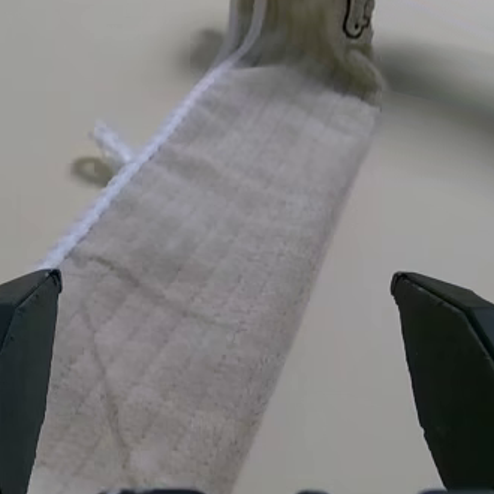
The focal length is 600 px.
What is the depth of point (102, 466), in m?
0.21
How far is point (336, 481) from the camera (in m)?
0.21
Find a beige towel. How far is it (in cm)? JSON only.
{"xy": [192, 265], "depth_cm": 26.9}
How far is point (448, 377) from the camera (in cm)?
10.0
